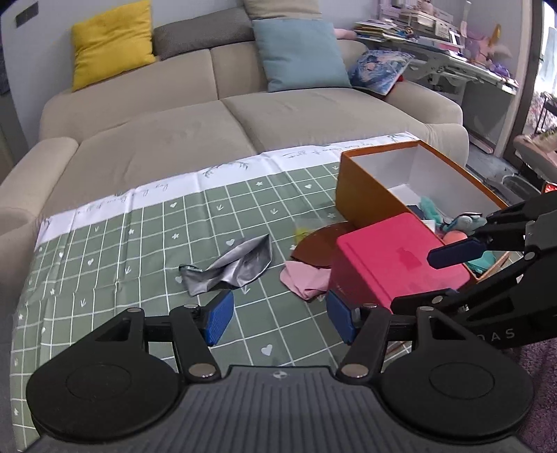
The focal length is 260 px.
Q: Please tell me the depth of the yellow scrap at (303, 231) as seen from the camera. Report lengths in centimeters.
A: Maybe 43 cm.
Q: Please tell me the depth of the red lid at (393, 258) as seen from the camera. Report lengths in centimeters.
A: Maybe 24 cm.
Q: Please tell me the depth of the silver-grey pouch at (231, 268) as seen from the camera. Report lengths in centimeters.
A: Maybe 35 cm.
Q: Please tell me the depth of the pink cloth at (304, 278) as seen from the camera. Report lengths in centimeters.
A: Maybe 36 cm.
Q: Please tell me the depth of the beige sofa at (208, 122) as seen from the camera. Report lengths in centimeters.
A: Maybe 81 cm.
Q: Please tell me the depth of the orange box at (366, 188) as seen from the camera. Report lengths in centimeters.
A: Maybe 37 cm.
